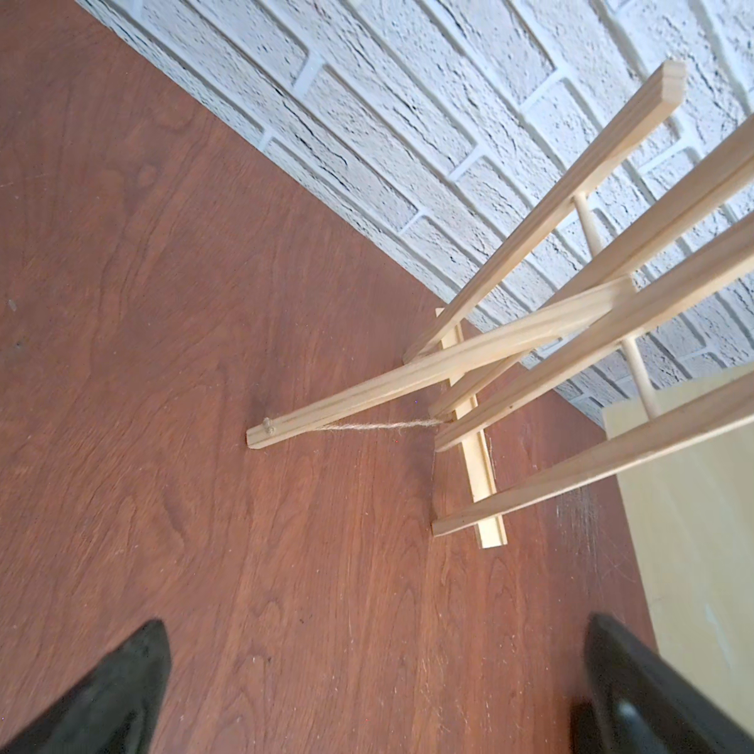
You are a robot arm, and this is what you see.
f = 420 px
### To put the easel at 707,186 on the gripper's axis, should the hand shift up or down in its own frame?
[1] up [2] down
[1] up

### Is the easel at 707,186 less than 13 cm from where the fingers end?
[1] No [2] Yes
[1] No

